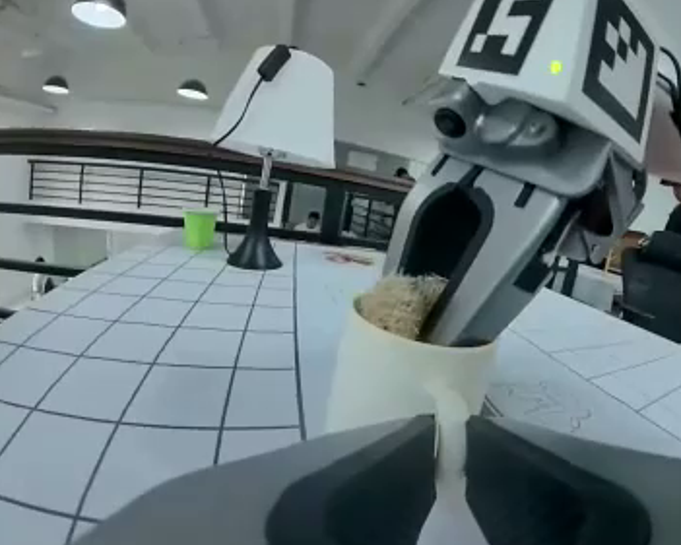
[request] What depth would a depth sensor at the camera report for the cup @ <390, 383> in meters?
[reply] 0.12 m
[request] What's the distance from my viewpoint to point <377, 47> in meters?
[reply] 4.15 m
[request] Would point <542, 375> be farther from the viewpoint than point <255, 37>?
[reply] no
